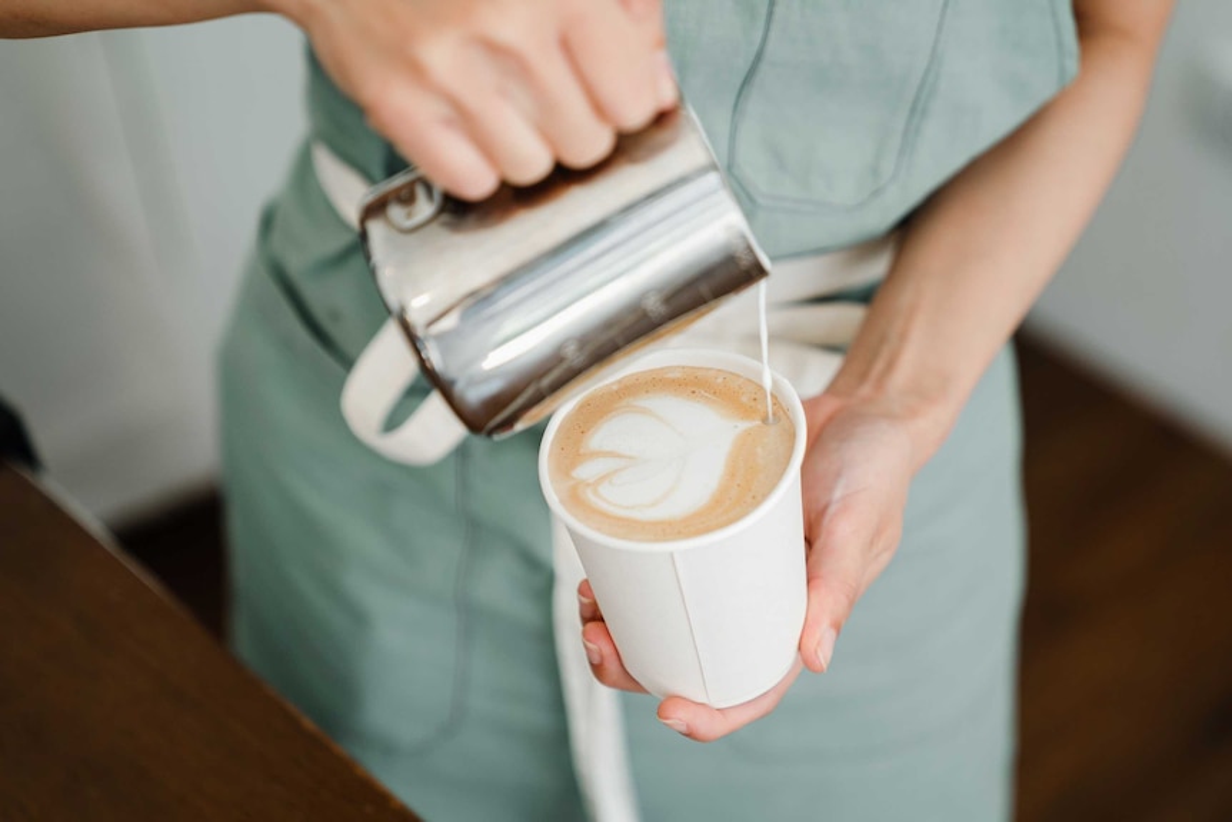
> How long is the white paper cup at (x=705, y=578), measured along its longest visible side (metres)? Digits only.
0.118
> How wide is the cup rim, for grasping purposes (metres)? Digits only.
0.090
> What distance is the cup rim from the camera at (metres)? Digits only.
0.643
